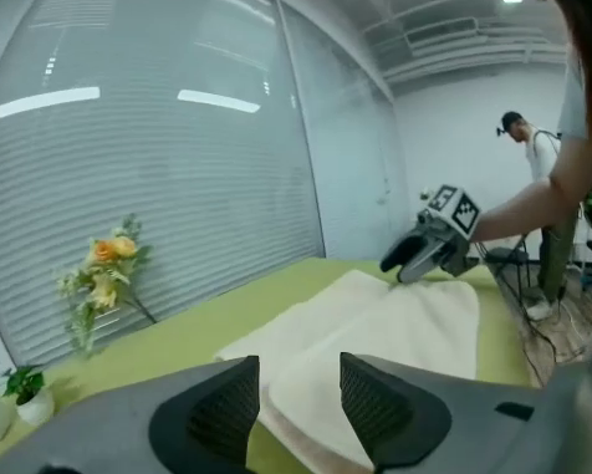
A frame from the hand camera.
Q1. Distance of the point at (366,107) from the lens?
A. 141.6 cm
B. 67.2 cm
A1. A

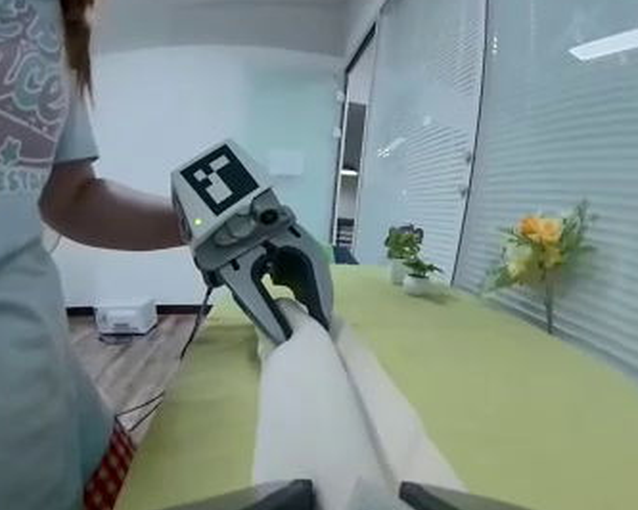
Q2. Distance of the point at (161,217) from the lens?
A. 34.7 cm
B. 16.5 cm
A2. A

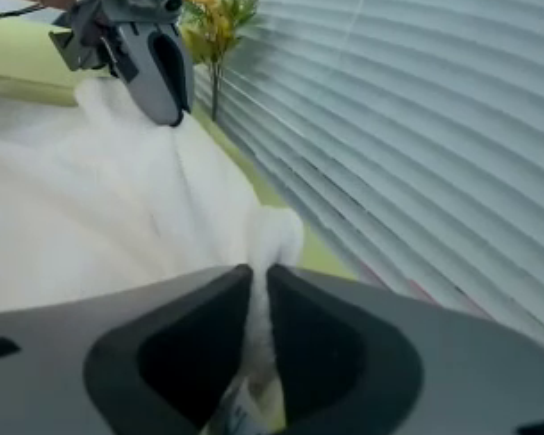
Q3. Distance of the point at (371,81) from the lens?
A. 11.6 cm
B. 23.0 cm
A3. B

